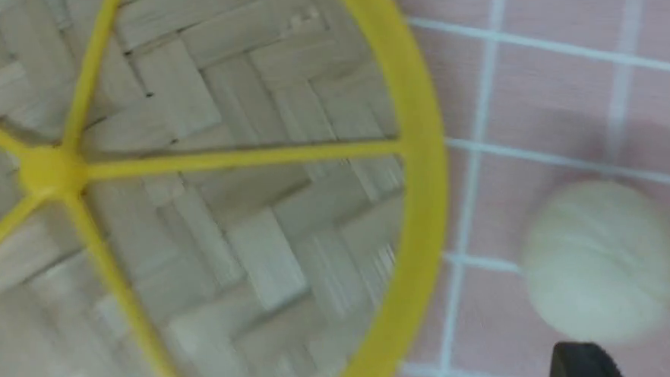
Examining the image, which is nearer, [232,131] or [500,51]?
[232,131]

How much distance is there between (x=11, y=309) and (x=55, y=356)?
1.8cm

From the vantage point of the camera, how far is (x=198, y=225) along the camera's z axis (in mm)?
202

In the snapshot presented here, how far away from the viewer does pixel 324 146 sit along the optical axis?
208 mm

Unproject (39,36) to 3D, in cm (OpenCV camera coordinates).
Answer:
(-8.5, -4.4, 21.2)

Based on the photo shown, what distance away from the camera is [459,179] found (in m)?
0.228

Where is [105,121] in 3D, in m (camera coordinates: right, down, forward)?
(-0.068, -0.020, 0.212)

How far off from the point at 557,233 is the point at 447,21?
8.4cm

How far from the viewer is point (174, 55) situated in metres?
0.211

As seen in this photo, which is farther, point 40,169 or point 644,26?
point 644,26

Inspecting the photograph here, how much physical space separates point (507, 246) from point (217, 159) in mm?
97

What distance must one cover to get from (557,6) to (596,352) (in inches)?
6.28

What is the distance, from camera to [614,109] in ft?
0.746

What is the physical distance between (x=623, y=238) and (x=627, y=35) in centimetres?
8.0

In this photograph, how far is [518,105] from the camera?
23.0 centimetres

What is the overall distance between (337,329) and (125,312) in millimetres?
60

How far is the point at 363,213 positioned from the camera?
0.208 metres

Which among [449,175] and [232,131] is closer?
[232,131]

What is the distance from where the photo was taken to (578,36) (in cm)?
23.1

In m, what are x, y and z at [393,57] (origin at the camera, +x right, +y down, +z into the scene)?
(0.019, -0.041, 0.218)

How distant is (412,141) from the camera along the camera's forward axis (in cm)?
21.3
